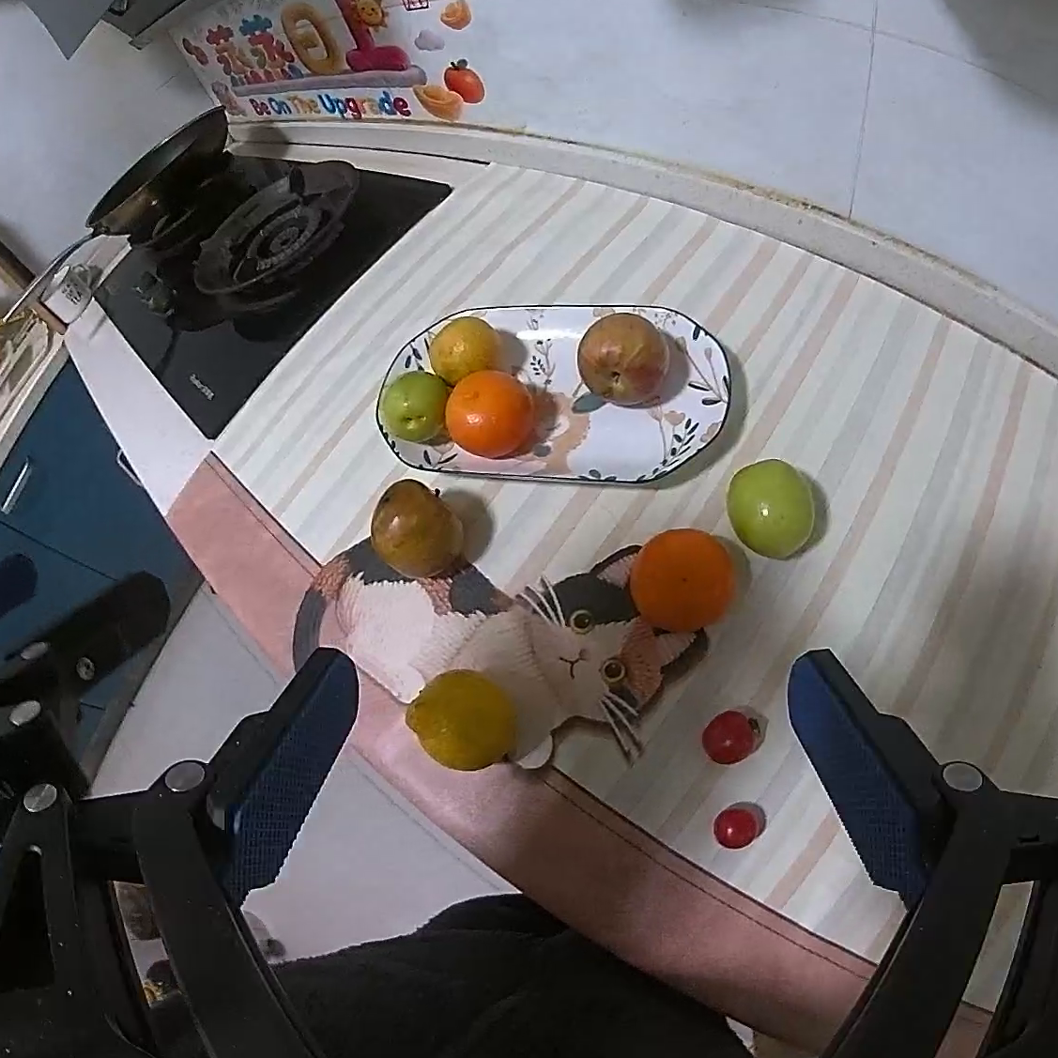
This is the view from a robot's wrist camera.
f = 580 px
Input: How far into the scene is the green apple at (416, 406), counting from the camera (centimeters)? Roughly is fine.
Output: 41 centimeters.
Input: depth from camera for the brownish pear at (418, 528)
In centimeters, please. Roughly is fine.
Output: 37 centimeters.
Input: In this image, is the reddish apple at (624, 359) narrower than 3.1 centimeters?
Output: No.
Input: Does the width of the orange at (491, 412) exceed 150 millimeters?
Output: No.
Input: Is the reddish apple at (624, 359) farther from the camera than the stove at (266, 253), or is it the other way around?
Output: The stove.
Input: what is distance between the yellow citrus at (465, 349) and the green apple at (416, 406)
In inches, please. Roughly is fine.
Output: 2 inches.
